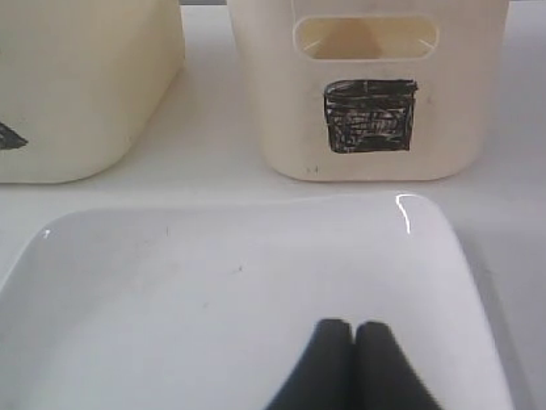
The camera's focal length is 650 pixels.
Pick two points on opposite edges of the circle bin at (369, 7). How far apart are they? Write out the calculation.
Real span ≈ 15.3 cm
Edges: (236, 42), (500, 42)
Span in the image = 500 - 236 = 264 px
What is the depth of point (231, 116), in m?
0.538
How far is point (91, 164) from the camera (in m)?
0.460
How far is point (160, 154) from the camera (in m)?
0.493
